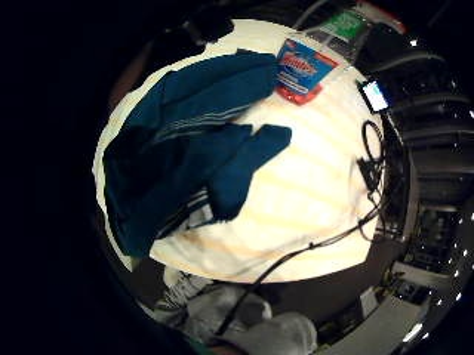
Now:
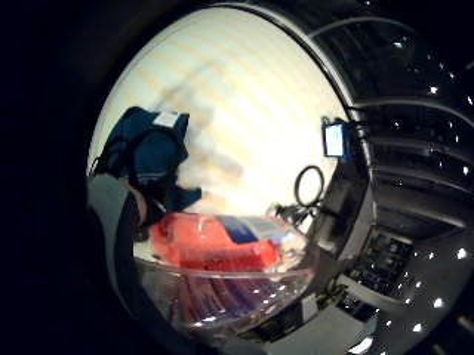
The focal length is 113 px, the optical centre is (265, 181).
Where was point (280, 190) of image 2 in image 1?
[357, 141]
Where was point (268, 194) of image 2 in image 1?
[350, 146]
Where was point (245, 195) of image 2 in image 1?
[331, 147]
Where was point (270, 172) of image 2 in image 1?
[343, 123]
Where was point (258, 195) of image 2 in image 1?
[342, 147]
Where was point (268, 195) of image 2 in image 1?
[350, 147]
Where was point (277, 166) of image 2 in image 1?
[346, 118]
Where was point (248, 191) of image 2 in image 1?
[333, 142]
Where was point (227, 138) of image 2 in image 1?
hidden
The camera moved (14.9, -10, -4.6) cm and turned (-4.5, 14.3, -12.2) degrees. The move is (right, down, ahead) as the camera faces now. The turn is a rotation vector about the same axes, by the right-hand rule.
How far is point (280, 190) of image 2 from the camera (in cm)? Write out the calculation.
Same point in image 1: (357, 141)
Lens distortion: too large to triangulate
Depth ≈ 31.8 cm
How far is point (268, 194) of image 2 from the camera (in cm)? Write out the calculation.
Same point in image 1: (350, 146)
Lens distortion: too large to triangulate
Depth ≈ 30.5 cm
